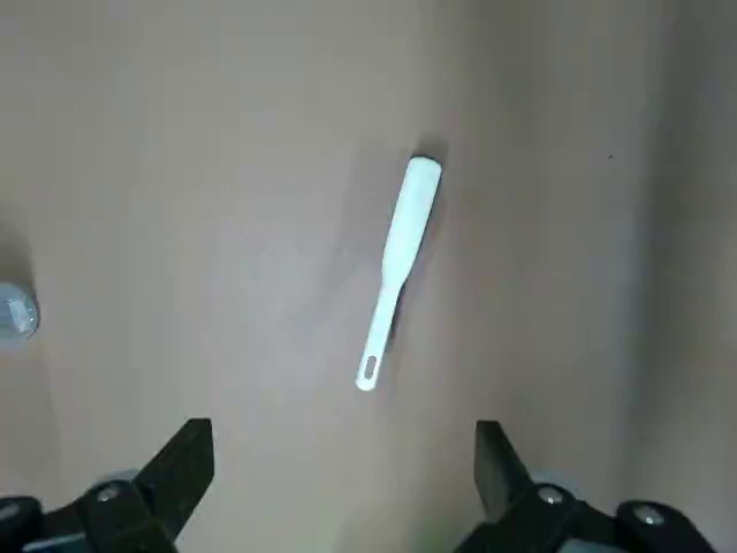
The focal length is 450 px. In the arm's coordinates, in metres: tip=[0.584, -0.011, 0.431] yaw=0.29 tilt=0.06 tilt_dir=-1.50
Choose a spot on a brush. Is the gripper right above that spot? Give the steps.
Brush: at (392, 270)
Where the gripper would land: (373, 260)
Error right in the picture: about 0.023 m
Error up in the picture: about -0.004 m
Picture right, in the arm's axes = (cos(yaw), sin(yaw)) = (cos(0.29), sin(0.29)) = (0.958, 0.286)
Picture up, in the arm's axes = (-sin(yaw), cos(yaw)) = (-0.286, 0.958)
Move = error right * picture right + error up * picture up = 0.023 * (0.958, 0.286) + (-0.004) * (-0.286, 0.958) = (0.023, 0.003) m
Target = tip + move = (0.584, -0.011) + (0.023, 0.003) = (0.607, -0.008) m
Length of the move = sqrt(0.023^2 + 0.003^2) = 0.023 m
Lined up (within 0.02 m)? 0.023 >= 0.02, so no
